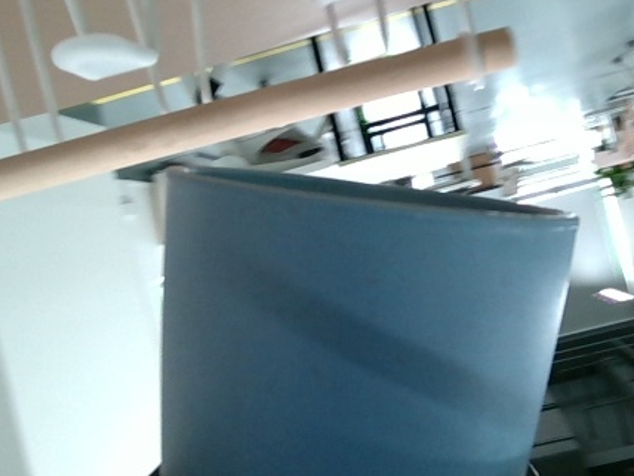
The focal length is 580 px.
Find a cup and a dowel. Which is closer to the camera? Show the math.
Cup: at (356, 380), depth ≈ 7.9 cm
Dowel: at (208, 125), depth ≈ 18.9 cm
Compare the depths: 7.9 < 18.9
Closer to the camera: cup
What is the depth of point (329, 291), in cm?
7.7
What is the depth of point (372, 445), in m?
0.08
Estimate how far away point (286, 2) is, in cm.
52.0
